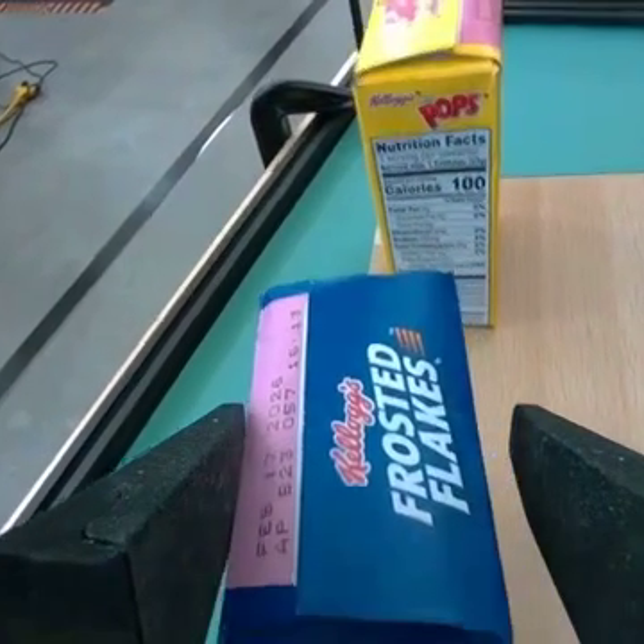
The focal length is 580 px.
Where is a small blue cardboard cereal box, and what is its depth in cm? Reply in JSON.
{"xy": [365, 474], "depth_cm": 8.9}
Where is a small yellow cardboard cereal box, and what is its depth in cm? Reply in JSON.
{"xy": [430, 145], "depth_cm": 18.1}
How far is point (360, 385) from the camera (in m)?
0.10
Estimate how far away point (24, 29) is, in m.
3.02
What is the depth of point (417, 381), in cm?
9.9
